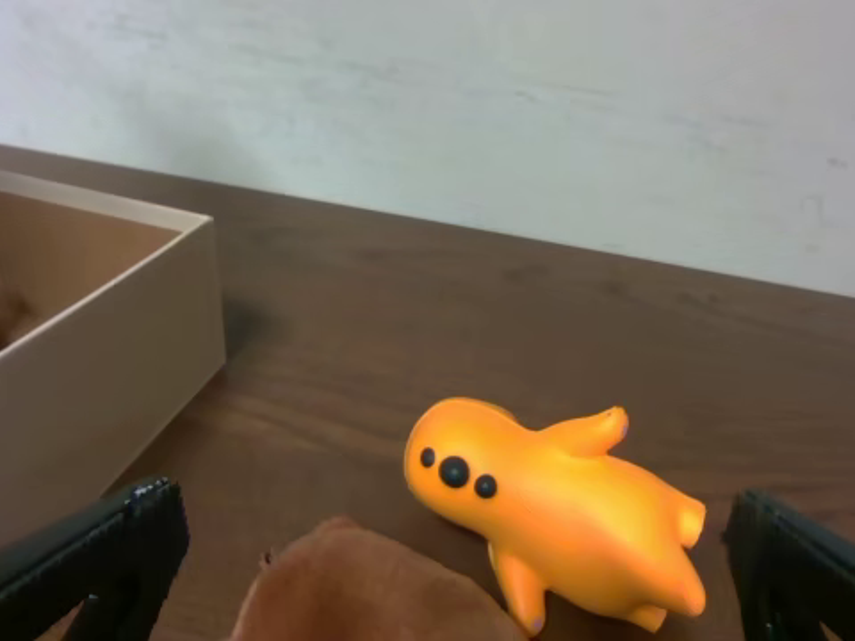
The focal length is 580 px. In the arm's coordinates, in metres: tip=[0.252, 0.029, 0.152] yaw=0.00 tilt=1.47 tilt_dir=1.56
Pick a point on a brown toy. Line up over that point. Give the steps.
Brown toy: pixel (376, 584)
Where the gripper would land: below the picture
Gap right in the picture ≈ -0.017 m
Gap up in the picture ≈ 0.056 m
Picture right, in the arm's axes = (cos(yaw), sin(yaw)) = (cos(0.00), sin(0.00)) = (1.000, 0.000)
Picture up, in the arm's axes = (-sin(yaw), cos(yaw)) = (0.000, 1.000)
Move = gap right × picture right + gap up × picture up = -0.017 × (1.000, 0.000) + 0.056 × (0.000, 1.000) = (-0.017, 0.056) m
New position = tip + move = (0.252, 0.029) + (-0.017, 0.056) = (0.235, 0.085) m
Distance to move = √((-0.017)² + 0.056²) = 0.059 m
Already lined up (within 0.02 m)? 0.059 ≥ 0.02, so no
